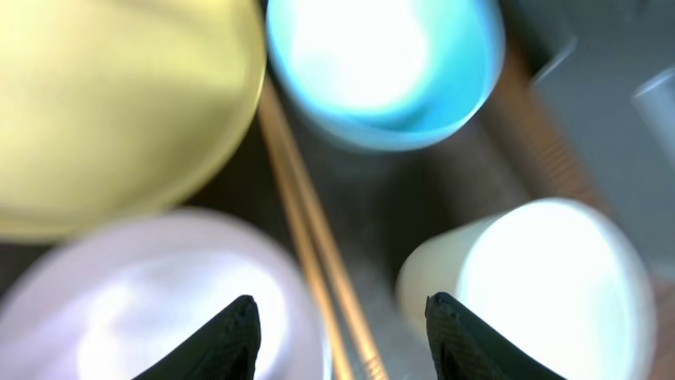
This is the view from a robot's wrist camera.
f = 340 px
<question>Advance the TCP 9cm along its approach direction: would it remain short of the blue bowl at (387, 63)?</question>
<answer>Yes.</answer>
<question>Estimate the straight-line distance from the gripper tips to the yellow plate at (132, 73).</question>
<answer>Something like 17.2cm.</answer>
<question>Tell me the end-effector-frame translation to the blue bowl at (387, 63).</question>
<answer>The gripper should go 3.0cm to the right, 4.9cm up and 15.9cm forward.</answer>
